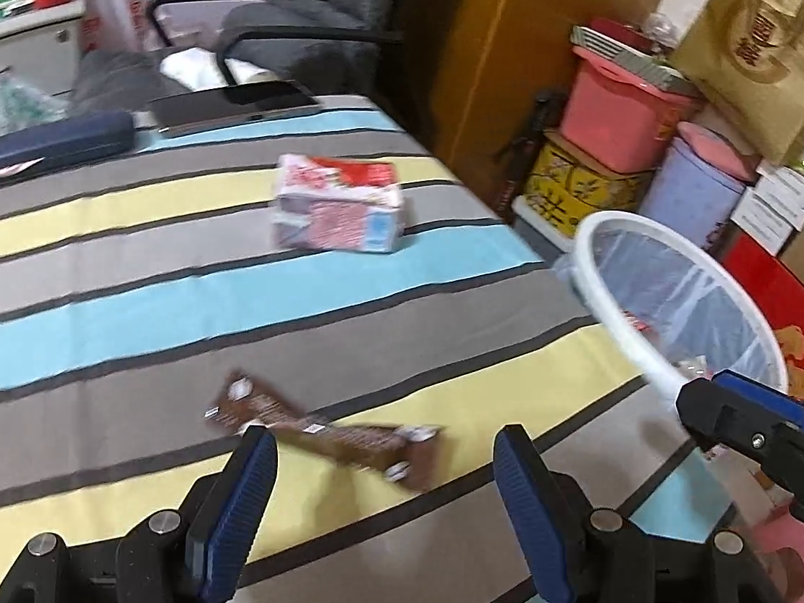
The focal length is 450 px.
<question>the pink carton how wide
Reply in plain English.</question>
<answer>Roughly 7.1 cm.</answer>
<question>If you measured straight from the pink carton near (330, 203) to the striped bedcover near (21, 357) with a ruler, what would you get? Reply in plain English.</question>
<answer>Straight line: 18.0 cm.</answer>
<question>How far is the striped bedcover from me, looking through this camera? Reply in plain English.</question>
<answer>The striped bedcover sits about 15.8 cm away.</answer>
